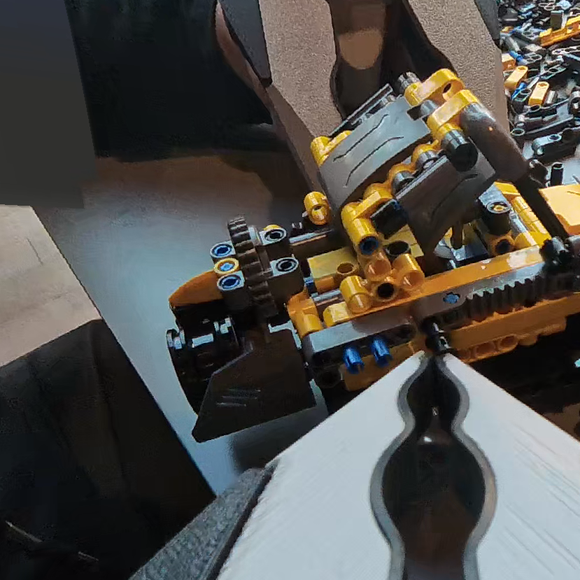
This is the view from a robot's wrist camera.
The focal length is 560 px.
pixel x=359, y=122 z-depth	0.188 meters
Euclidean pixel x=420, y=393–pixel x=265, y=265	0.083 meters
depth reading for pixel x=265, y=265	0.189 meters
direct distance pixel x=416, y=393–pixel x=252, y=290	0.080 meters
